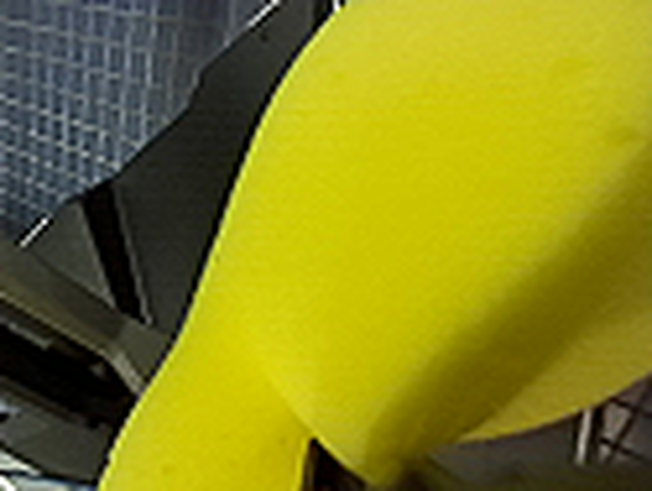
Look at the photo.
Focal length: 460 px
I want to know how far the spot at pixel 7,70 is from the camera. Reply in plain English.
Along the camera's viewing axis, the spot at pixel 7,70 is 35.3 inches out.

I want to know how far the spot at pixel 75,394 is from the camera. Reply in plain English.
Along the camera's viewing axis, the spot at pixel 75,394 is 10.7 inches out.

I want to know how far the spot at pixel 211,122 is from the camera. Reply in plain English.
Along the camera's viewing axis, the spot at pixel 211,122 is 15.7 inches out.

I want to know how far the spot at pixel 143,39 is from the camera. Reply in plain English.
Along the camera's viewing axis, the spot at pixel 143,39 is 28.7 inches out.

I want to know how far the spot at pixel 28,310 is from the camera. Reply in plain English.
Along the camera's viewing axis, the spot at pixel 28,310 is 10.1 inches out.

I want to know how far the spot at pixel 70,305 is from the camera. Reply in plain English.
Along the camera's viewing axis, the spot at pixel 70,305 is 10.7 inches out.

